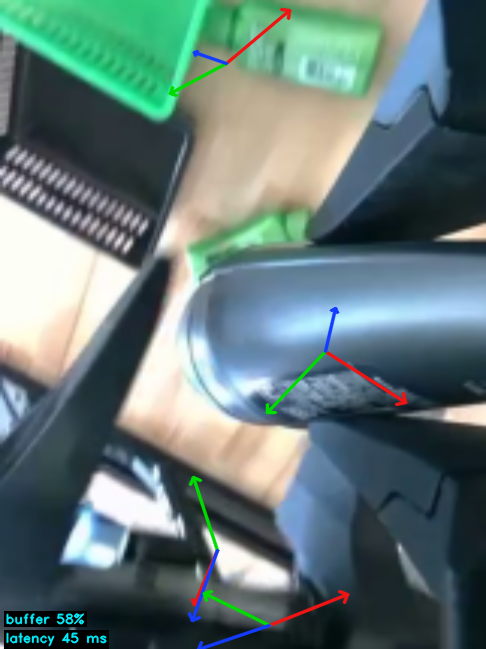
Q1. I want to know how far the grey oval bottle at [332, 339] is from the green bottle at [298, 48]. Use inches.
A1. 10.4in

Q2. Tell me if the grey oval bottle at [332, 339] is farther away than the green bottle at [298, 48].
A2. no

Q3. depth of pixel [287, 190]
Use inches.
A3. 14.7in

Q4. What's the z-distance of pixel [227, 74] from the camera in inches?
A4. 13.5in

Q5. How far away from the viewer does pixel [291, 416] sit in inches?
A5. 3.9in

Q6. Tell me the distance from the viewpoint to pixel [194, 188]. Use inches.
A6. 15.5in

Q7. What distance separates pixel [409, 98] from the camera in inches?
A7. 2.6in

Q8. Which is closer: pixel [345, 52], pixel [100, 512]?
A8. pixel [345, 52]

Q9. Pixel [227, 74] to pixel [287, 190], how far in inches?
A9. 3.2in

